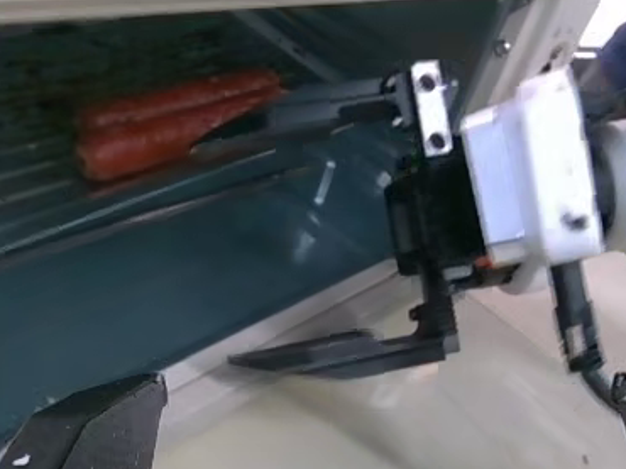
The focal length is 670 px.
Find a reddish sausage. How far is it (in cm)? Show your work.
Pixel: (192, 93)
Opposite edges: (80, 122), (276, 73)
Size in the image = √((276 − 80)² + (122 − 73)²) = 202 px
Physical size ≈ 9.0 cm
Depth = focal length × physical size / size in the image = 670 × 9.0 / 202 = 29.9 cm
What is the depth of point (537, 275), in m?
0.22
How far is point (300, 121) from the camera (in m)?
0.25
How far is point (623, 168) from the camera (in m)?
0.23
